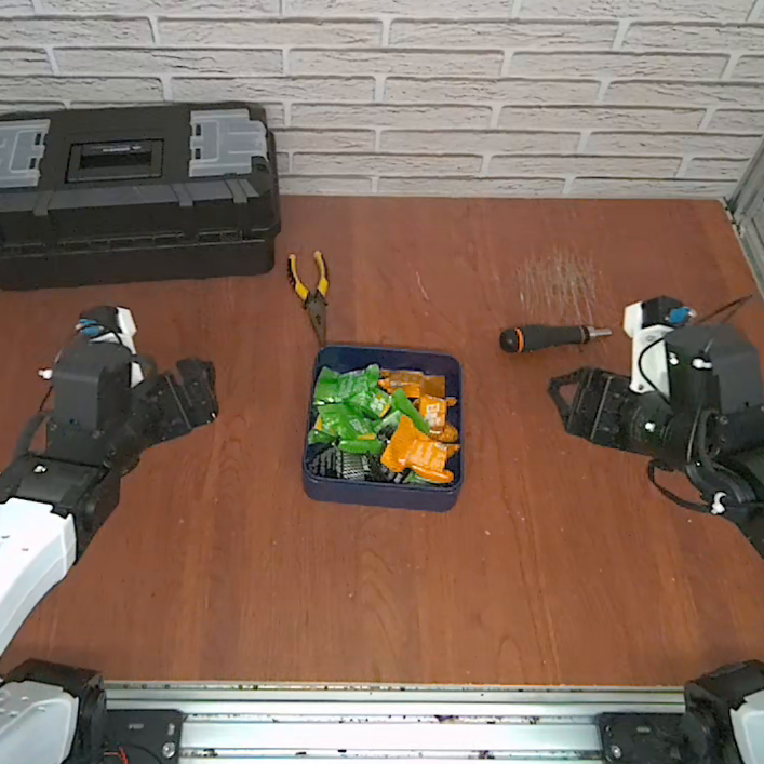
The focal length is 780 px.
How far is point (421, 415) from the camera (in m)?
0.963
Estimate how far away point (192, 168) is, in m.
1.017
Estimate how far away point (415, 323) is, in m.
1.086
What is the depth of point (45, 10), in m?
1.022
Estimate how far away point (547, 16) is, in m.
1.028
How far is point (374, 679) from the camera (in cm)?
80.5
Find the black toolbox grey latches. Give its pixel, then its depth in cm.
(131, 195), 99.6 cm
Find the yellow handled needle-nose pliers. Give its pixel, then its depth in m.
(316, 303), 1.092 m
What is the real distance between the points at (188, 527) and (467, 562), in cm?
32.0
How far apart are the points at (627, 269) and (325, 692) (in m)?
0.715
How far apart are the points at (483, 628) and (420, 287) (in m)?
0.463
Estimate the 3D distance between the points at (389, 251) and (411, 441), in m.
0.337
